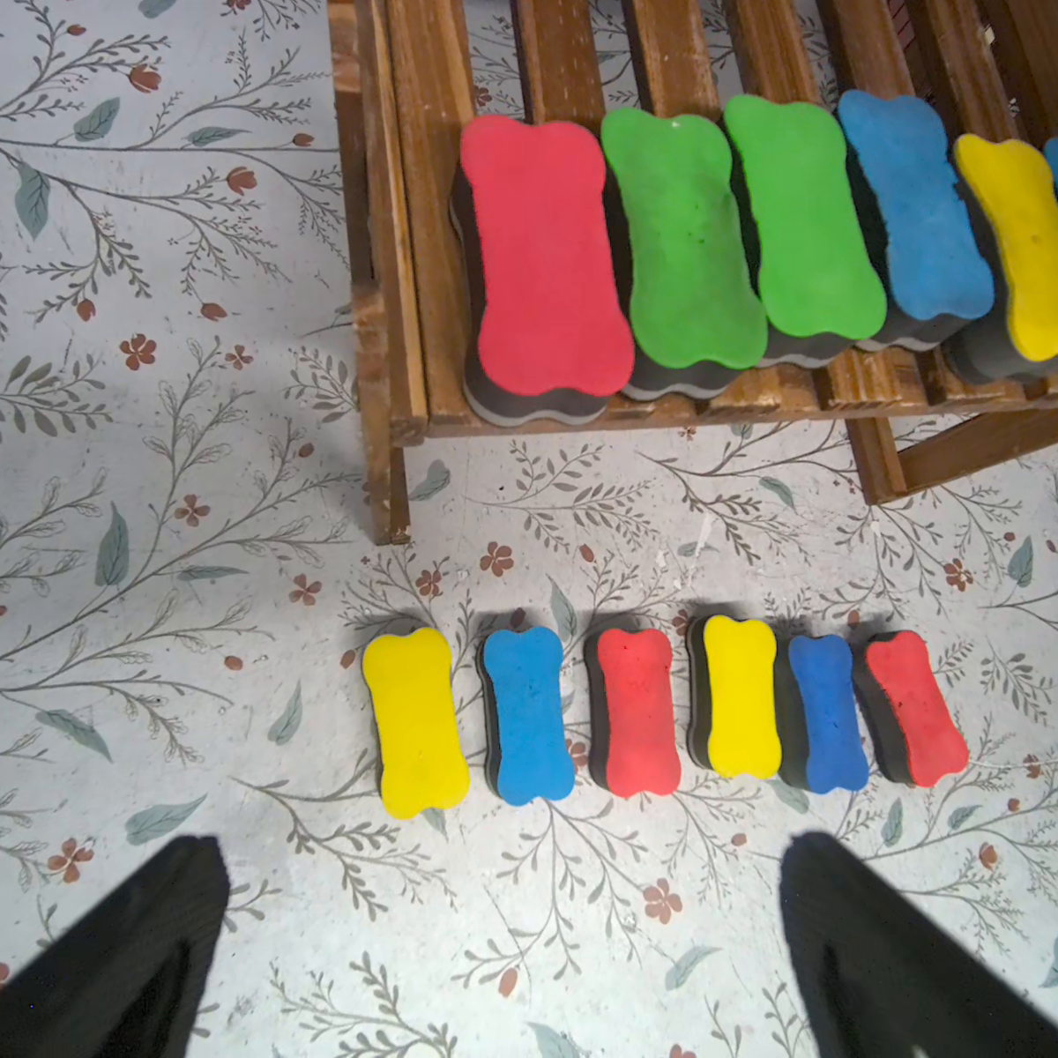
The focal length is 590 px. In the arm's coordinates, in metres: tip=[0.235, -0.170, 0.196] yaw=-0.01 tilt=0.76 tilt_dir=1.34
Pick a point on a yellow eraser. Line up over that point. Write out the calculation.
Yellow eraser: at (408, 663)
Where the gripper would land: (415, 764)
Error right in the image ~ -0.004 m
Error up in the image ~ 0.039 m
Image right, in the arm's axes = (cos(yaw), sin(yaw)) = (cos(-0.01), sin(-0.01)) = (1.000, -0.010)
Image up, in the arm's axes = (-sin(yaw), cos(yaw)) = (0.010, 1.000)
Move = error right * image right + error up * image up = -0.004 * (1.000, -0.010) + 0.039 * (0.010, 1.000) = (-0.004, 0.039) m
Goal = tip + move = (0.235, -0.170) + (-0.004, 0.039) = (0.231, -0.131) m
Distance to move = sqrt((-0.004)**2 + 0.039**2) = 0.039 m
Lined up before the move (within 0.02 m)? 0.039 >= 0.02, so no
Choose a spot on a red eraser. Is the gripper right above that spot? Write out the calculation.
Red eraser: at (555, 339)
Where the gripper would land: (415, 764)
Error right in the image ~ 0.017 m
Error up in the image ~ 0.097 m
Image right, in the arm's axes = (cos(yaw), sin(yaw)) = (cos(-0.01), sin(-0.01)) = (1.000, -0.010)
Image up, in the arm's axes = (-sin(yaw), cos(yaw)) = (0.010, 1.000)
Move = error right * image right + error up * image up = 0.017 * (1.000, -0.010) + 0.097 * (0.010, 1.000) = (0.018, 0.097) m
Goal = tip + move = (0.235, -0.170) + (0.018, 0.097) = (0.253, -0.073) m
Distance to move = sqrt(0.018**2 + 0.097**2) = 0.099 m
Lined up (within 0.02 m)? 0.099 >= 0.02, so no
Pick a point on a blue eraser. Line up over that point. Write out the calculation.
Blue eraser: at (532, 765)
Where the gripper would land: (415, 764)
Error right in the image ~ 0.051 m
Error up in the image ~ -0.001 m
Image right, in the arm's axes = (cos(yaw), sin(yaw)) = (cos(-0.01), sin(-0.01)) = (1.000, -0.010)
Image up, in the arm's axes = (-sin(yaw), cos(yaw)) = (0.010, 1.000)
Move = error right * image right + error up * image up = 0.051 * (1.000, -0.010) + (-0.001) * (0.010, 1.000) = (0.051, -0.002) m
Goal = tip + move = (0.235, -0.170) + (0.051, -0.002) = (0.286, -0.172) m
Distance to move = sqrt(0.051**2 + (-0.002)**2) = 0.051 m
Lined up before the move (within 0.02 m)? 0.051 >= 0.02, so no
